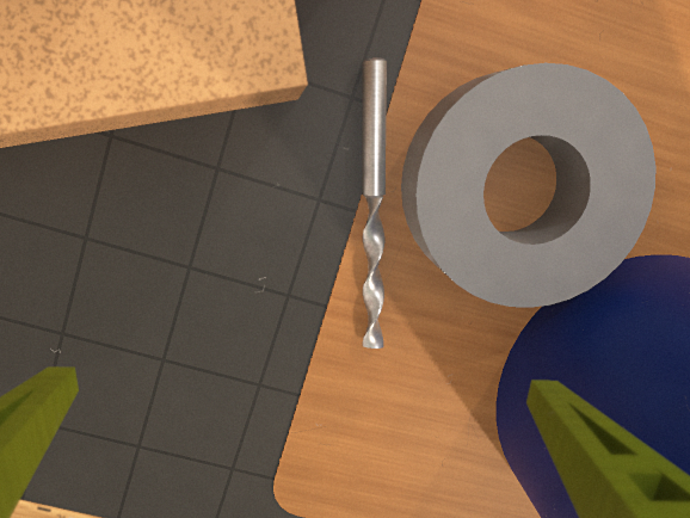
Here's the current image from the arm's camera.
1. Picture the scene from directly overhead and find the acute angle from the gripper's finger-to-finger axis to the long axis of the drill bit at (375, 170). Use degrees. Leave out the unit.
87
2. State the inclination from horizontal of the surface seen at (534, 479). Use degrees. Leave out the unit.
88
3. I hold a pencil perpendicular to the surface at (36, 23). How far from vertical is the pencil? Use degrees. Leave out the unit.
0
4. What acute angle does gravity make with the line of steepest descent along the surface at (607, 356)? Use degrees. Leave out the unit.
1
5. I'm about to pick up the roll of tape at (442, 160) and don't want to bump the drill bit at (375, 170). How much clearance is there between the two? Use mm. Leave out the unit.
6
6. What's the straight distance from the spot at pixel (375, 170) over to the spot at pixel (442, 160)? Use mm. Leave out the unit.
21
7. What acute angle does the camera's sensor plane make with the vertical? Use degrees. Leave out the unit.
74
